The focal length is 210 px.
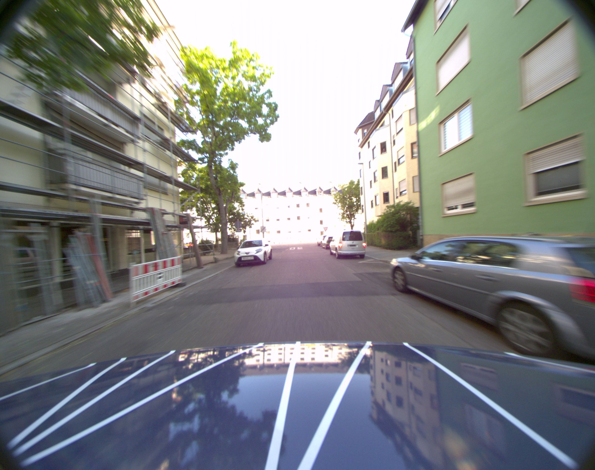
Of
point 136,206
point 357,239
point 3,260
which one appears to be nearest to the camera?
point 3,260

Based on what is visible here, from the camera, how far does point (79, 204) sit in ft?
22.5

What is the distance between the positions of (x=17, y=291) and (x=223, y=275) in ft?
20.6

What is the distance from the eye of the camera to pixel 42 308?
18.1ft

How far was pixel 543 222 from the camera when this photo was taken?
19.7 ft

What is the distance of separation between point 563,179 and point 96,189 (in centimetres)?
1453

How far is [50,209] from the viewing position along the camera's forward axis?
22.0 ft

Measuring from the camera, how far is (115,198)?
8.27 meters

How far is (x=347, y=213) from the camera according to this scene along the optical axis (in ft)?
118

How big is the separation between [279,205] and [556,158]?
48200 mm

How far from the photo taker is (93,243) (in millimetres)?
5980

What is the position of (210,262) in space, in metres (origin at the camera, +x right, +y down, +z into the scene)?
(-6.08, 1.74, 14.42)

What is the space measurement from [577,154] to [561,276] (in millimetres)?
5716

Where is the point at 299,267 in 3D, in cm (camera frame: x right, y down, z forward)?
(4, 153, 1048)

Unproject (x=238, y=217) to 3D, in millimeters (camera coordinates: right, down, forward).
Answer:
(-7172, -2350, 25006)

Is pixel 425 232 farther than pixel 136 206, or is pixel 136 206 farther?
pixel 425 232

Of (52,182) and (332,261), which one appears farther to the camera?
(332,261)

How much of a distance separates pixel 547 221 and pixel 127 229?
15.5m

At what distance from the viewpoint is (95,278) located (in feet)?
18.9

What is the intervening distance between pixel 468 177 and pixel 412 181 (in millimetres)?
8592

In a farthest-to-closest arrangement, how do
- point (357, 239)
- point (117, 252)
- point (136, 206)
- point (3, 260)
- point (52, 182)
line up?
point (357, 239) > point (136, 206) > point (117, 252) > point (52, 182) > point (3, 260)

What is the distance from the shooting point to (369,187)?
29296 millimetres

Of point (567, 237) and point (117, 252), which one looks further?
point (117, 252)
